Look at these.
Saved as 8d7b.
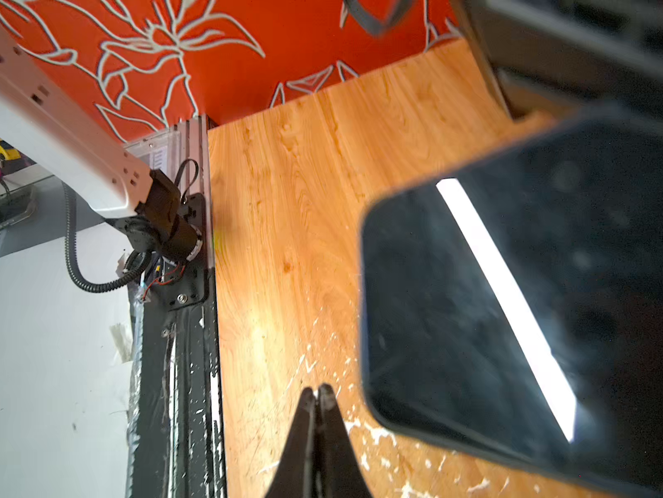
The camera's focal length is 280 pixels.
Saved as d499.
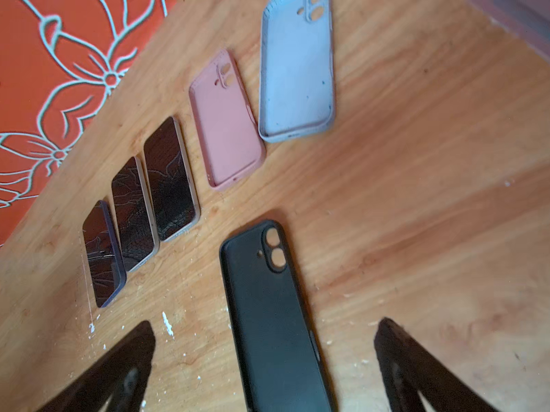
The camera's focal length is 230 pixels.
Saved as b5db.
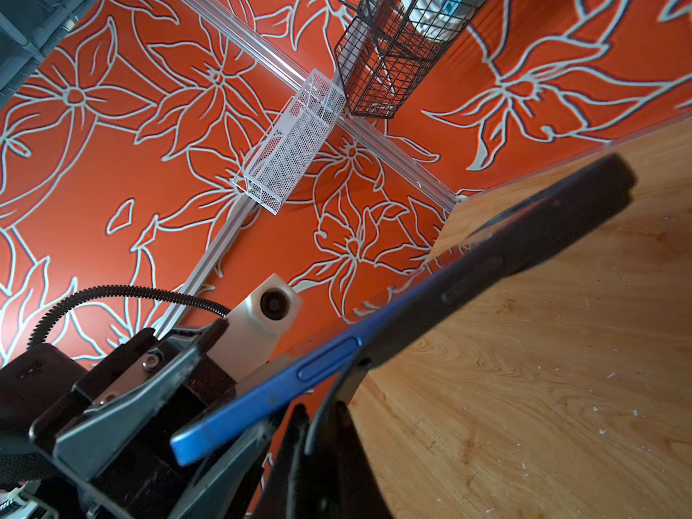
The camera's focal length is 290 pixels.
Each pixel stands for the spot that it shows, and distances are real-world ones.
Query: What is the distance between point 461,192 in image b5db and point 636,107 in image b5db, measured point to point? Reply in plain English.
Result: Around 359 millimetres.
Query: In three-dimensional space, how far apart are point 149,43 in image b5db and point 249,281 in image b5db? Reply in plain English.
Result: Just about 562 millimetres.
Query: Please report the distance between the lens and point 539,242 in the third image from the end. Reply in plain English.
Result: It's about 74 millimetres away.
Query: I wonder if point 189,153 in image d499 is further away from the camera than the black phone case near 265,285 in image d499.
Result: yes
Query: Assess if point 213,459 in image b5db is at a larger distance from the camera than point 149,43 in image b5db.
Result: no
